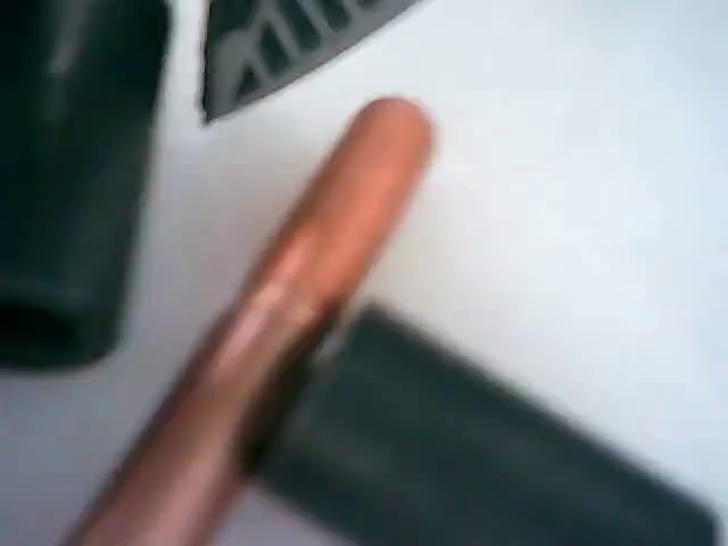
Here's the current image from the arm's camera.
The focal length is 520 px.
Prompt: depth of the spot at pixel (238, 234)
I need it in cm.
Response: The depth is 14.9 centimetres.

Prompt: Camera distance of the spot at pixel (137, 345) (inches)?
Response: Roughly 6.4 inches.

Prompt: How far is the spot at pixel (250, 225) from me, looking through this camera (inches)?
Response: Roughly 5.8 inches.

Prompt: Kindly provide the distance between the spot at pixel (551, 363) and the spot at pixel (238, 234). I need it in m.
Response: Best guess: 0.103 metres.

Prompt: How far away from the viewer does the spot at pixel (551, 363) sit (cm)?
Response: I'd estimate 16.2 centimetres.

